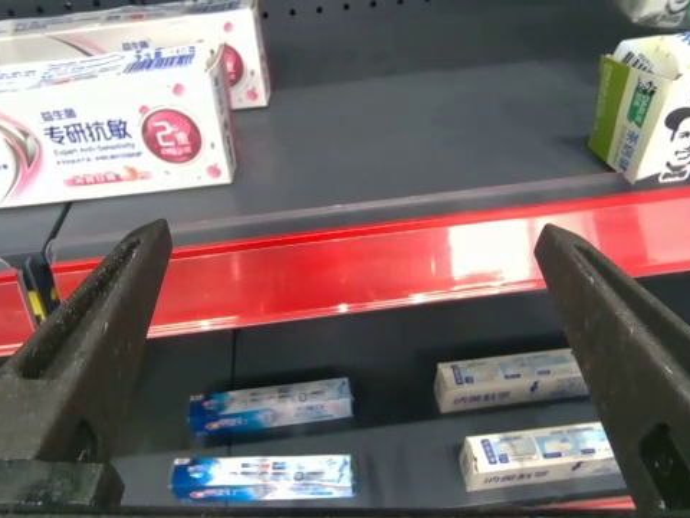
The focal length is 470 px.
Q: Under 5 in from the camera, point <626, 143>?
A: No
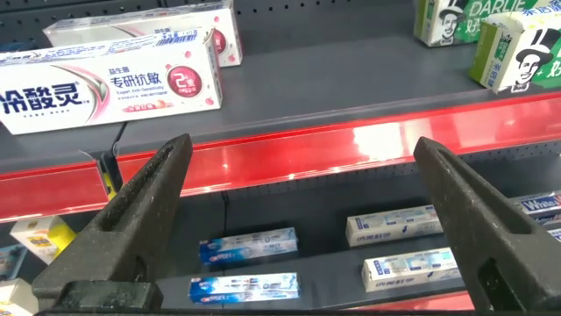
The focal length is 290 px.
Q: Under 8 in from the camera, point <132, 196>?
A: Yes
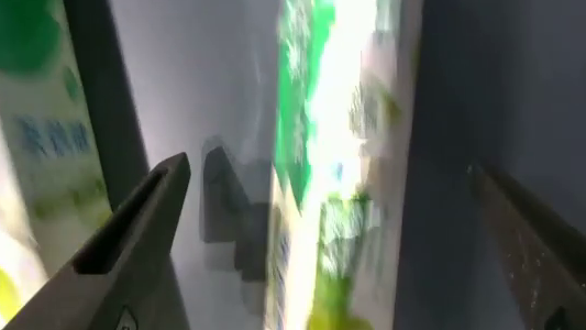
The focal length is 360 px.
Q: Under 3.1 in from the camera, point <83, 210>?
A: No
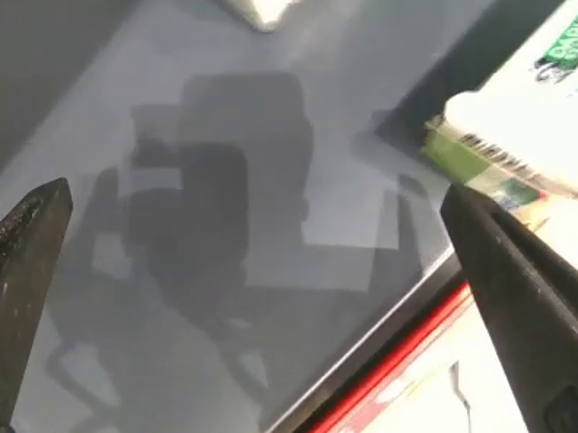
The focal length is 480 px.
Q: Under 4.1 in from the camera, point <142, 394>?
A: No
